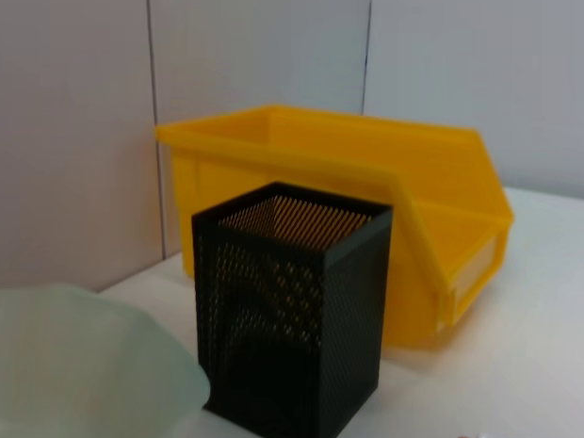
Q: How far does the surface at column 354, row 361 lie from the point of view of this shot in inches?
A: 11.0
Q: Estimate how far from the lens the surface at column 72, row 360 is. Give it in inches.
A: 11.1
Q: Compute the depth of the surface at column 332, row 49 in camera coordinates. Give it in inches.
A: 26.3
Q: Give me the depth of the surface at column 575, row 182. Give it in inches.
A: 27.8
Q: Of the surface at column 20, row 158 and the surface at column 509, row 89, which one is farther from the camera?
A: surface at column 509, row 89
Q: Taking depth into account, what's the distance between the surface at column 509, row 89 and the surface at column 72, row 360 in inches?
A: 23.9
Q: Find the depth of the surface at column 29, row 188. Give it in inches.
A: 13.7
